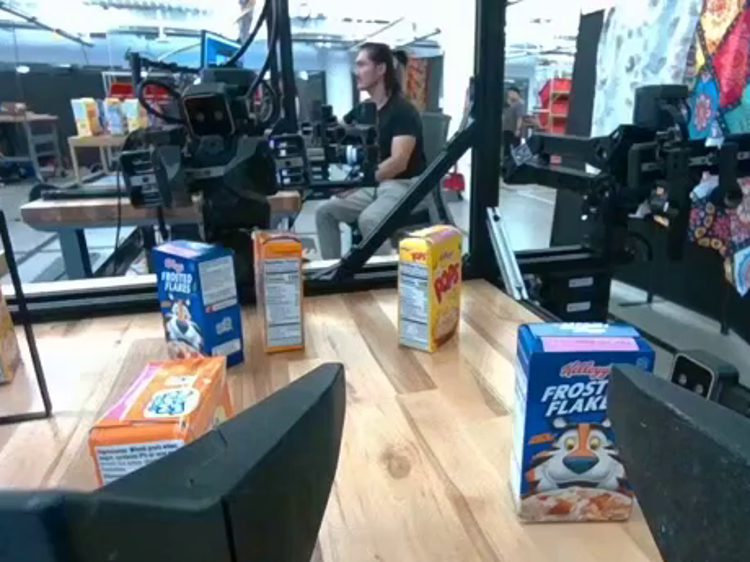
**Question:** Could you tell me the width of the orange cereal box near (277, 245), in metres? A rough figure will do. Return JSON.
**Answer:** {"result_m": 0.05}

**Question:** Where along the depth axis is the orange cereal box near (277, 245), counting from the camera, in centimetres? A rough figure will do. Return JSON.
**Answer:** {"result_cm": 54}

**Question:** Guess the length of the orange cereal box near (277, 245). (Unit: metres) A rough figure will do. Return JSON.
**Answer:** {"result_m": 0.13}

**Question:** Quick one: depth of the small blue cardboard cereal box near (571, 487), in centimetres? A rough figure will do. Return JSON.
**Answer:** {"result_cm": 33}

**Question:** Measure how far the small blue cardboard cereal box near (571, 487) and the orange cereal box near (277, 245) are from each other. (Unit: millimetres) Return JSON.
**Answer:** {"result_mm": 368}

